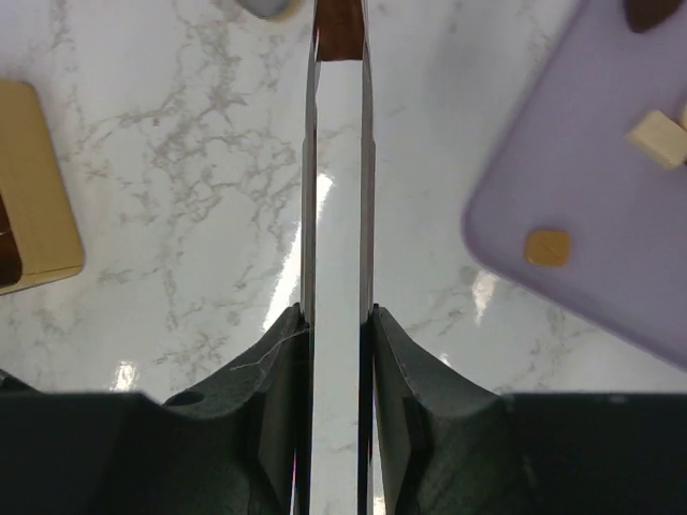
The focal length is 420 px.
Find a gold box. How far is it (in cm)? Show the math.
Position in the image: (39, 182)
Edges: (41, 111), (41, 284)
Size in pixels = 284 - 111 = 173 px
True size ≈ 15.7 cm
Depth = focal length · true size / size in pixels = 420 · 15.7 / 173 = 38.1 cm
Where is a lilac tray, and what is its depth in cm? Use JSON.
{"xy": [580, 162], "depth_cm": 27.5}
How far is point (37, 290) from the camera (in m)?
0.404
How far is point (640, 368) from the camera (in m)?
0.285
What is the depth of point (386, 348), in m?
0.105
